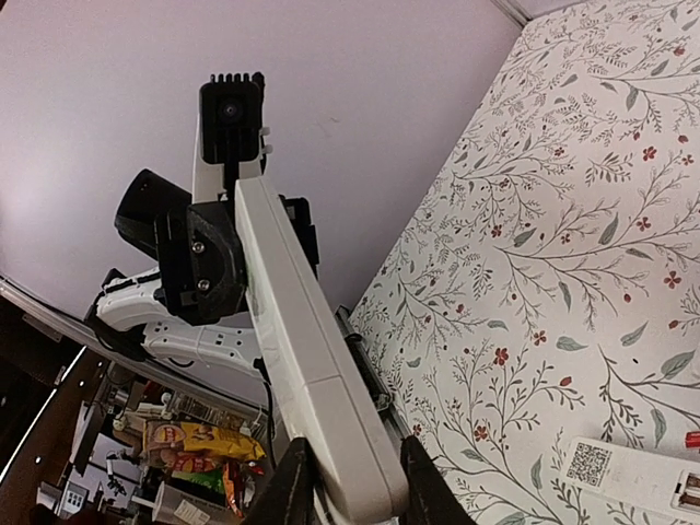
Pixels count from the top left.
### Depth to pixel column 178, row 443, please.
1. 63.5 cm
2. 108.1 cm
1.

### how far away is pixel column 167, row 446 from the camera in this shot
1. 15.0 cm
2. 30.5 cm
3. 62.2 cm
3.

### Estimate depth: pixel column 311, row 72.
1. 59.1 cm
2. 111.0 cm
1.

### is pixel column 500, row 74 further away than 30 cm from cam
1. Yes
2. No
1.

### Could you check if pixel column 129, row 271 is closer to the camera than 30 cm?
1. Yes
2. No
2.

